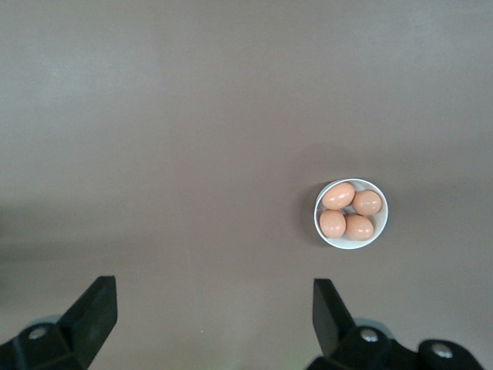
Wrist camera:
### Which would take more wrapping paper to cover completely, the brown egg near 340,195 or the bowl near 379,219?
the bowl

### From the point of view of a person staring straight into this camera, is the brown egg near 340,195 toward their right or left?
left

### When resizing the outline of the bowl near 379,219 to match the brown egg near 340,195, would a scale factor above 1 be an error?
yes

